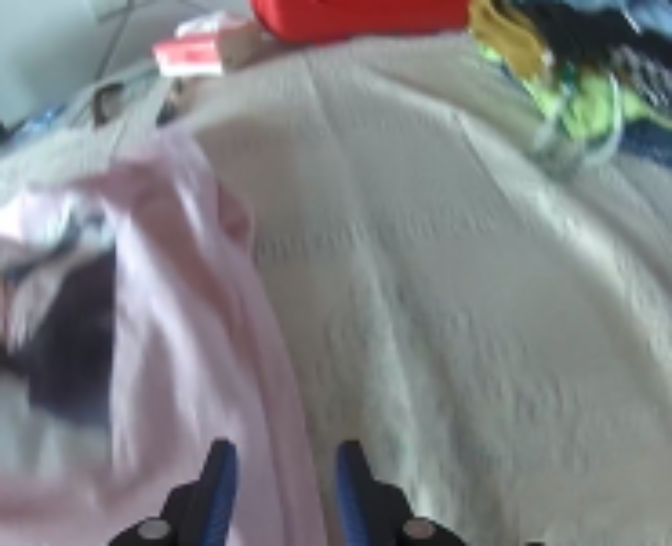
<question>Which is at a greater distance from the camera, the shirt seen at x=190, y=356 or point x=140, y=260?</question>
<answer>point x=140, y=260</answer>
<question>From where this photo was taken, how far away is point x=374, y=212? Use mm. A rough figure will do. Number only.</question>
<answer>252</answer>
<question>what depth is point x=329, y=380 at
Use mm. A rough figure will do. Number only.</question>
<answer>183</answer>
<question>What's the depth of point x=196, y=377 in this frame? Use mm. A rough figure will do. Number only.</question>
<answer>163</answer>
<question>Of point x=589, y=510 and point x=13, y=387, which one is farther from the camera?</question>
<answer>point x=13, y=387</answer>
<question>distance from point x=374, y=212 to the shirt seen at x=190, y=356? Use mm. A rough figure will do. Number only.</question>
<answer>143</answer>
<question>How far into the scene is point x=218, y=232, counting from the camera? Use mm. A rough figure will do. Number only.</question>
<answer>226</answer>
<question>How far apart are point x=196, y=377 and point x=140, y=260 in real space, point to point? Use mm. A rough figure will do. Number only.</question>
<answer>84</answer>
